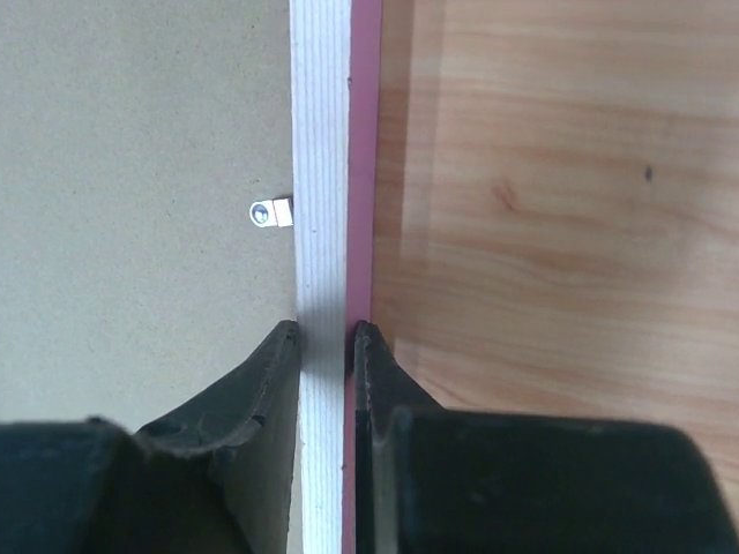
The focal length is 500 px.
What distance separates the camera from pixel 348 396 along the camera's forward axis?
149 mm

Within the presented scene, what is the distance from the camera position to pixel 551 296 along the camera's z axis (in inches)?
5.29

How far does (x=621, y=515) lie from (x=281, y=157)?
5.27 inches

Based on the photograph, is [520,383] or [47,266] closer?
[520,383]

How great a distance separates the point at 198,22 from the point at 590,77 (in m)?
0.11

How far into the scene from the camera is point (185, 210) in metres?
0.17

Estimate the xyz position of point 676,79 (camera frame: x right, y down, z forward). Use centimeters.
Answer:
(6.5, -4.2, 10.8)

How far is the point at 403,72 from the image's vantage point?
0.13 m

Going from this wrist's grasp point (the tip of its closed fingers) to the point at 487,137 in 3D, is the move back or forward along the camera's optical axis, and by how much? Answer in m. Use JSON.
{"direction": "back", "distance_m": 0.023}

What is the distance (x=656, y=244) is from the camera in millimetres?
121

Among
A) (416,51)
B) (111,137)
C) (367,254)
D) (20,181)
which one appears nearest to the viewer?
(416,51)

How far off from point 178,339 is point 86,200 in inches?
2.59

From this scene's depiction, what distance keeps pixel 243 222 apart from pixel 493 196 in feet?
0.26

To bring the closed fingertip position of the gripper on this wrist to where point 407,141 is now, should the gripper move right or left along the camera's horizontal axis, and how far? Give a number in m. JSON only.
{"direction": "right", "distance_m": 0.025}

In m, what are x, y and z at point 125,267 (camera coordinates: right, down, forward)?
(-0.097, -0.004, 0.191)

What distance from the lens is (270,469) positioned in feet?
0.28

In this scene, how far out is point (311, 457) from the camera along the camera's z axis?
15.8cm

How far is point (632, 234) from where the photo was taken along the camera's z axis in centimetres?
12.2

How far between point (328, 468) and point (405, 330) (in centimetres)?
5.1

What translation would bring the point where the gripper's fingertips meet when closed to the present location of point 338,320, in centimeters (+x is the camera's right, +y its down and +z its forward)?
(0.6, -0.5, -0.8)

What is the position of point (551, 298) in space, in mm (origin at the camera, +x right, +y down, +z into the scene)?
(48, 6, 134)

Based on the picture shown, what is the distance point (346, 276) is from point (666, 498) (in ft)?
0.36

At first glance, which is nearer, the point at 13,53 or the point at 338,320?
the point at 338,320

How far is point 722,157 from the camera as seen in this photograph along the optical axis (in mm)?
110

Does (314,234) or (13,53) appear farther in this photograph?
(13,53)

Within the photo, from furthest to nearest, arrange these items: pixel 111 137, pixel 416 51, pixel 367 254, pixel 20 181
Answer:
pixel 20 181 → pixel 111 137 → pixel 367 254 → pixel 416 51

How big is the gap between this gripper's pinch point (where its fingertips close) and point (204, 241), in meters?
0.06
